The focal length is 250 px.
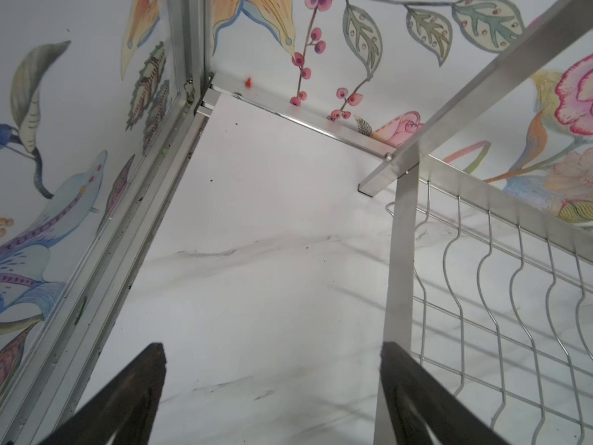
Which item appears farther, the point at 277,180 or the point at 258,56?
the point at 258,56

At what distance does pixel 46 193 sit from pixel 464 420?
0.796ft

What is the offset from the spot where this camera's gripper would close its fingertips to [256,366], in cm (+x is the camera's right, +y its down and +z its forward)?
(-2.3, 5.9, 10.4)

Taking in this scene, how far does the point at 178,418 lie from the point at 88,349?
86mm

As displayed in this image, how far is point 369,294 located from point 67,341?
0.28m

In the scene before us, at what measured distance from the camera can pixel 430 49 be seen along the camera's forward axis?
0.867 feet

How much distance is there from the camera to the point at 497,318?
29.7 cm

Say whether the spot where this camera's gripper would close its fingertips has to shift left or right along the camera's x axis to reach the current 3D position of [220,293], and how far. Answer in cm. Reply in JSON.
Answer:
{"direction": "left", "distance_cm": 5.5}

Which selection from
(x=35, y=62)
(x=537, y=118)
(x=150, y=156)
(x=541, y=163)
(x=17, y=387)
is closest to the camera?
(x=35, y=62)

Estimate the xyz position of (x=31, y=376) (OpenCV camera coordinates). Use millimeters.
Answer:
(-214, 117, 185)

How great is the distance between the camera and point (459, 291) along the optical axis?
0.29 m

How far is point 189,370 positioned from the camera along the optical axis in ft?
0.60

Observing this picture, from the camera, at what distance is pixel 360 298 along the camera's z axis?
251mm

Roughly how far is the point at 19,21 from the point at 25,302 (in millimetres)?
175

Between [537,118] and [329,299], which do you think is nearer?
[329,299]

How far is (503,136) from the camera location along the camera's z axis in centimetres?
33.8

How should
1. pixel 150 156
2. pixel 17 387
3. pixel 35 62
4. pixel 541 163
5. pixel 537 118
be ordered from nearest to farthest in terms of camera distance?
pixel 35 62 < pixel 17 387 < pixel 150 156 < pixel 537 118 < pixel 541 163

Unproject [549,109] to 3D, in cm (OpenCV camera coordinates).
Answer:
(28.0, -11.8, 30.3)

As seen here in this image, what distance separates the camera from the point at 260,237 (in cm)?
23.7

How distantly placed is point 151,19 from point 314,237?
0.24 metres

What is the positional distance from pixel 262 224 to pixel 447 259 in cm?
21.7

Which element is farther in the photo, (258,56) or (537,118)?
(537,118)

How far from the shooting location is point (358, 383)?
0.730ft

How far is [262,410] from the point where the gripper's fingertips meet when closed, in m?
0.13

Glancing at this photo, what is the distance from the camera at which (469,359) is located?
26.7 centimetres

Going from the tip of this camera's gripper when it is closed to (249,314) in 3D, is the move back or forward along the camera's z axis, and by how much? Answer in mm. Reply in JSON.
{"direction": "forward", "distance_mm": 116}

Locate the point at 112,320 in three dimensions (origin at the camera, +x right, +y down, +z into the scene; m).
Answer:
(-0.143, 0.071, 0.182)
